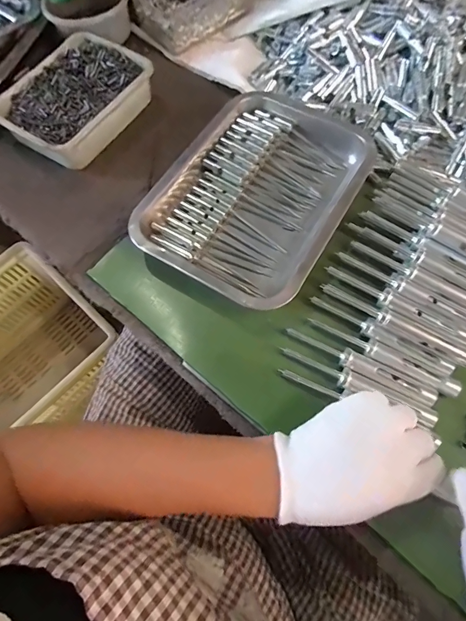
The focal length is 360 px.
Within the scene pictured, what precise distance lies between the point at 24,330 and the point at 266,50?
83.1 cm

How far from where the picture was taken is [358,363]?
1.091 feet

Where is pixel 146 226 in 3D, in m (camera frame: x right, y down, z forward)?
(-0.090, -0.088, 0.379)

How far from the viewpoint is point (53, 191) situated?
1.468ft

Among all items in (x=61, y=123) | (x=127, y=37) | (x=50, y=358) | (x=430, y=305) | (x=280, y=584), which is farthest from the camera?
(x=50, y=358)

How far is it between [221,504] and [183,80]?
52.4 cm

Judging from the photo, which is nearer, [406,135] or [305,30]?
[406,135]

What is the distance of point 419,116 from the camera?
1.355 ft

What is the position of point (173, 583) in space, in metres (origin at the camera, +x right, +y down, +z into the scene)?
(-0.034, 0.159, 0.212)

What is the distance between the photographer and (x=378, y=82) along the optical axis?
433 mm

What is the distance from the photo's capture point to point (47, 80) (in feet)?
1.453

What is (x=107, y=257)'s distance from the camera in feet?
1.311

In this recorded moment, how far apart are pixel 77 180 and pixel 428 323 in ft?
1.409

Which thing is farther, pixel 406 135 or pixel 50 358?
pixel 50 358

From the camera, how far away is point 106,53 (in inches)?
18.20

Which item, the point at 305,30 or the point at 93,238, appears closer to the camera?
the point at 93,238

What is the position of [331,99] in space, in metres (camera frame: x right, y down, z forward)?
(0.125, -0.269, 0.451)

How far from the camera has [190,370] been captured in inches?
13.98

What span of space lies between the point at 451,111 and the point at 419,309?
261 millimetres

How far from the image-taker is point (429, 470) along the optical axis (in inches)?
10.44

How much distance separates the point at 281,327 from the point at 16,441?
0.246 m

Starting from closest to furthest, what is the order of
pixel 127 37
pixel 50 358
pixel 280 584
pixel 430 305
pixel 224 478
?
pixel 224 478
pixel 430 305
pixel 280 584
pixel 127 37
pixel 50 358

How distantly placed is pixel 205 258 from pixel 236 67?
0.978 ft
